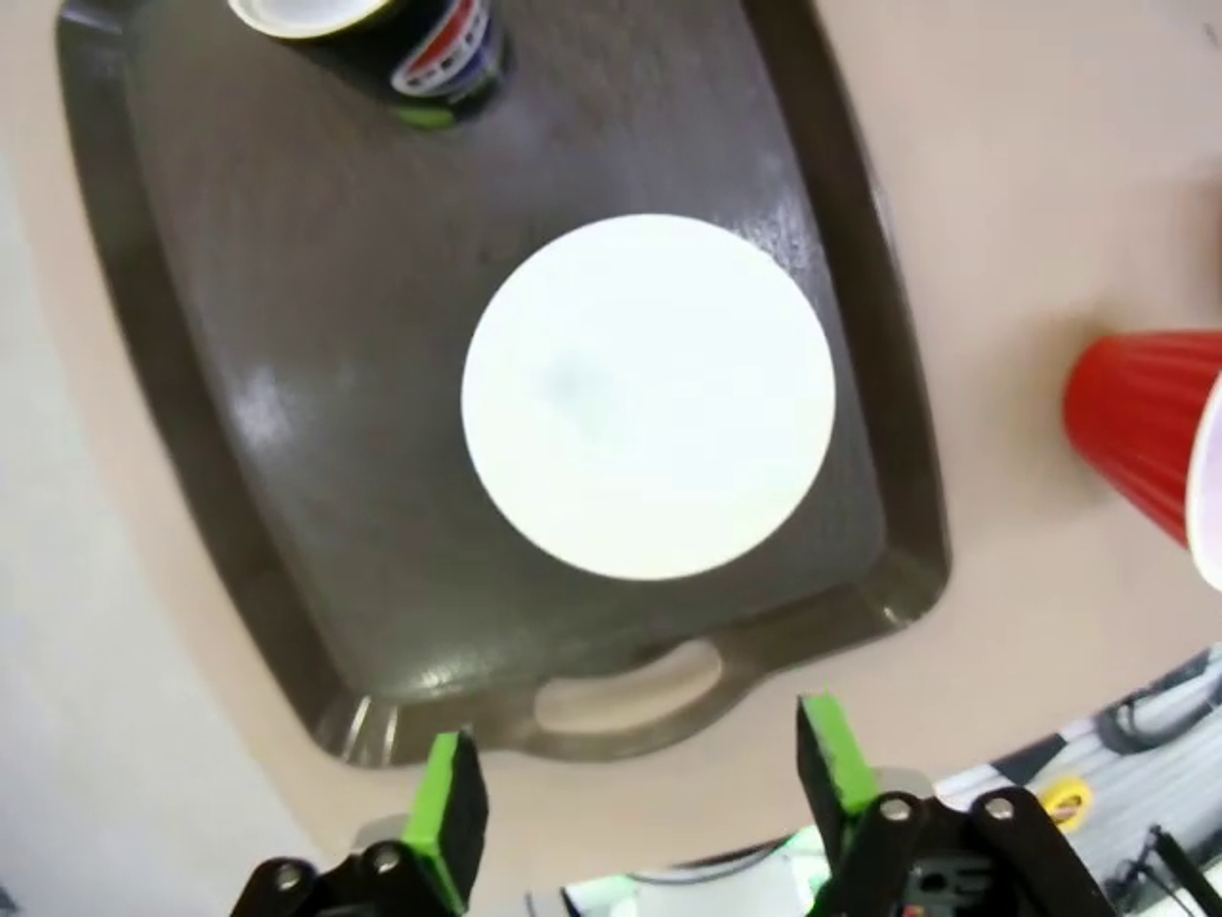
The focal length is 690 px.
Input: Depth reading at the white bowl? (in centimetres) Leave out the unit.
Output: 20.7
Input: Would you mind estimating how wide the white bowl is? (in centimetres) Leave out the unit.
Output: 11.0
